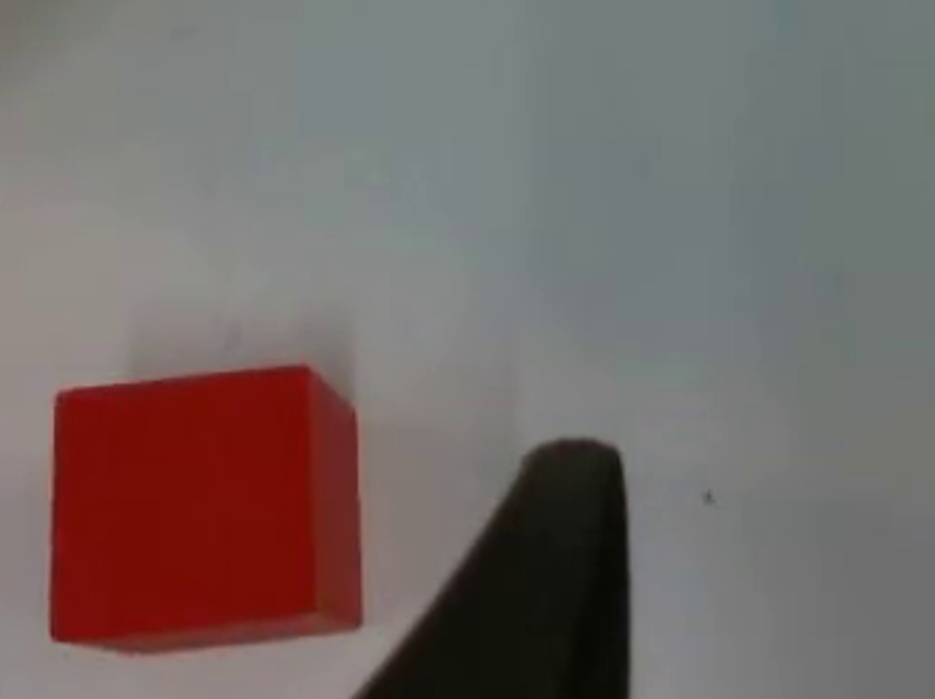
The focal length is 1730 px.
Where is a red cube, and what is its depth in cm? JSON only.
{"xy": [206, 492], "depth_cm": 32.9}
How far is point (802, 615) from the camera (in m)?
0.367
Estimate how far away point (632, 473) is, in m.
0.379
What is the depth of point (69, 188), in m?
0.406
